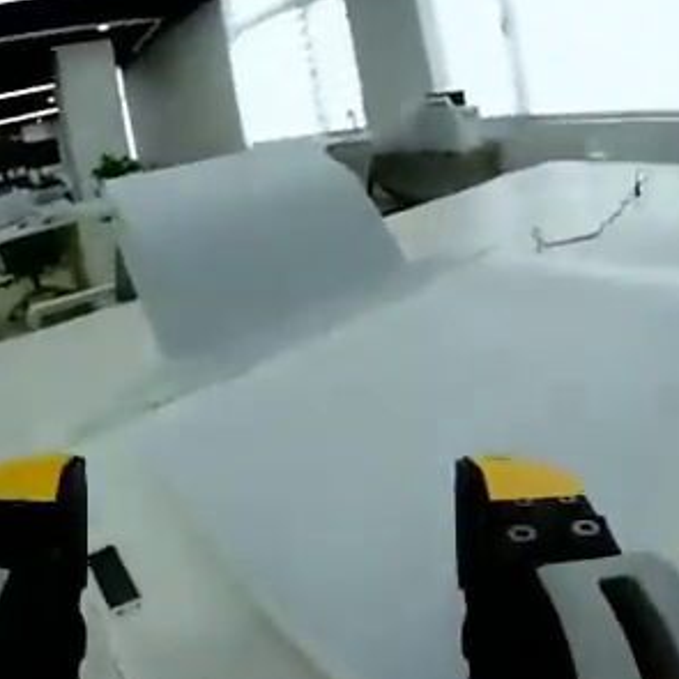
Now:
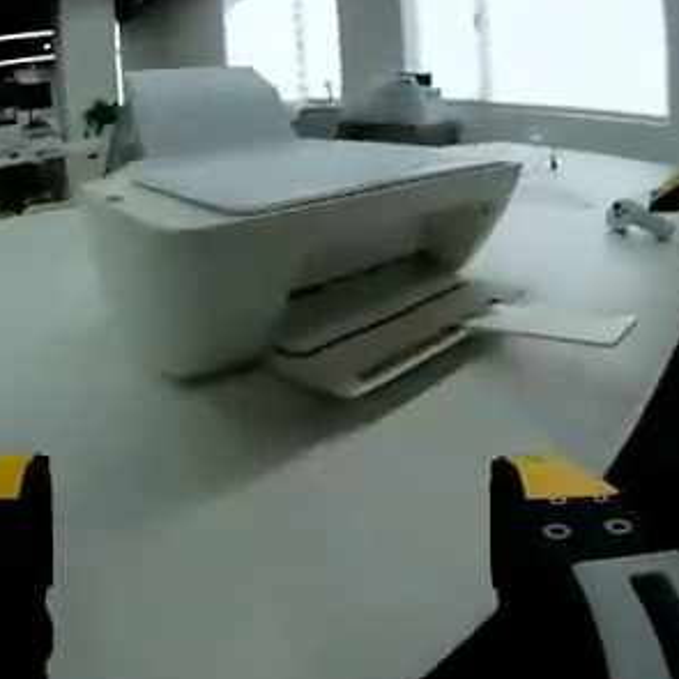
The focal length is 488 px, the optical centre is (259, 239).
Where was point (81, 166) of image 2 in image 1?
[95, 231]
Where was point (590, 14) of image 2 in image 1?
[626, 6]
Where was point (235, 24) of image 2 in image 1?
[242, 58]
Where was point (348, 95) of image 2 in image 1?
[375, 123]
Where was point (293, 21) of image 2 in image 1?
[303, 49]
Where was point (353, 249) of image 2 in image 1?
hidden
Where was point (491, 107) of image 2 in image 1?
[532, 119]
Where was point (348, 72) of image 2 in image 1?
[370, 97]
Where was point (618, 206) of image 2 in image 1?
out of view
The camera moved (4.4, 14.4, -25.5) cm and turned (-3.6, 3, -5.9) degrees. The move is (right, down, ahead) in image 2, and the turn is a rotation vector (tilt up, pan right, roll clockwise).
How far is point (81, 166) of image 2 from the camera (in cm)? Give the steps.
Match in image 1: (95, 231)
Lens distortion: too large to triangulate
Depth ≈ 318.5 cm
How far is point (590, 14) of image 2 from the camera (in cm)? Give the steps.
Match in image 1: (626, 6)
Lens distortion: too large to triangulate
Depth ≈ 189.5 cm
